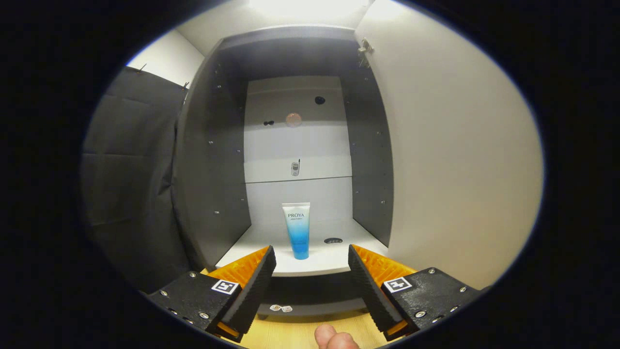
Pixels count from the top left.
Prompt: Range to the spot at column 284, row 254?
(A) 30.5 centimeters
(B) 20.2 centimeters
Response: A

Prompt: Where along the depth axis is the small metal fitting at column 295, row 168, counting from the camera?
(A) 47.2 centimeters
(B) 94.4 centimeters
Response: A

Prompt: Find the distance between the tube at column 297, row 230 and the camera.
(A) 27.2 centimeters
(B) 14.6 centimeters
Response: A

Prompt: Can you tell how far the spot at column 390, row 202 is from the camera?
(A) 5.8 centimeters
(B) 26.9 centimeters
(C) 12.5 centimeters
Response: B

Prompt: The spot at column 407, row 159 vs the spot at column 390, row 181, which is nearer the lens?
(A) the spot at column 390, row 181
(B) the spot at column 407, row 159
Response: B

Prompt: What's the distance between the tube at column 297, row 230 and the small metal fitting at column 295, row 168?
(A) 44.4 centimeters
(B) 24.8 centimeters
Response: B

